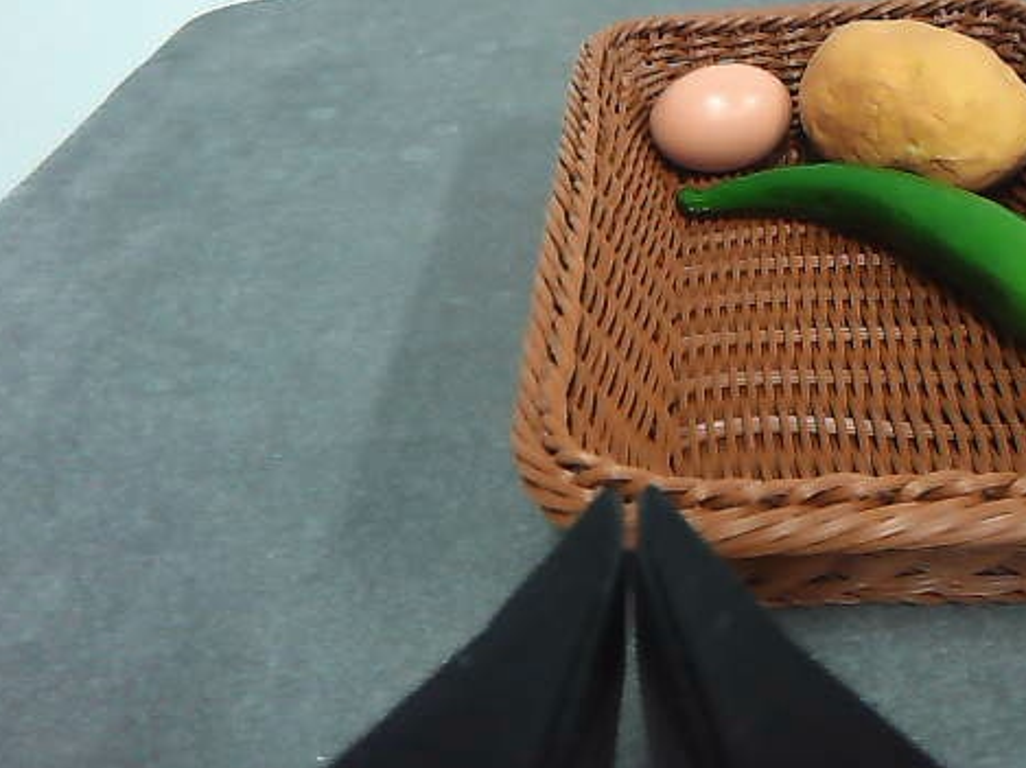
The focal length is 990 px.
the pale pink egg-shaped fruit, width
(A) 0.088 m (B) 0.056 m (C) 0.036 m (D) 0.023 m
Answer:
B
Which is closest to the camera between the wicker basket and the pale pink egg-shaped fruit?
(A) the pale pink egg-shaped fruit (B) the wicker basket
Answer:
B
